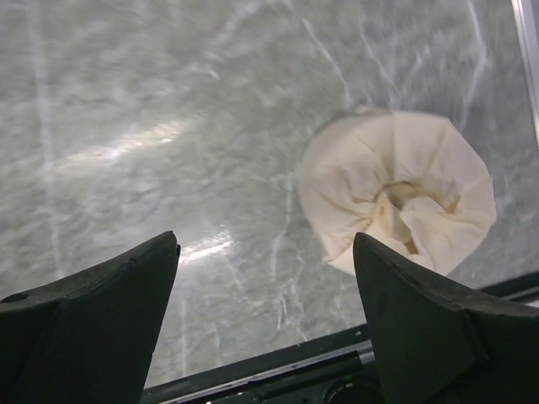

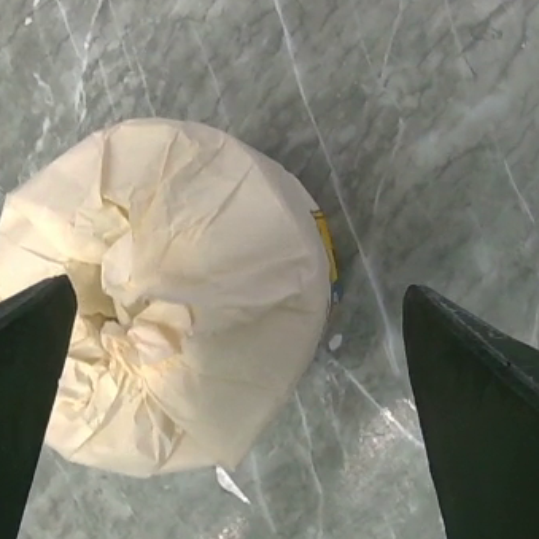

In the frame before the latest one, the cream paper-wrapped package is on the right.
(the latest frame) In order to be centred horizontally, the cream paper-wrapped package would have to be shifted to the right.
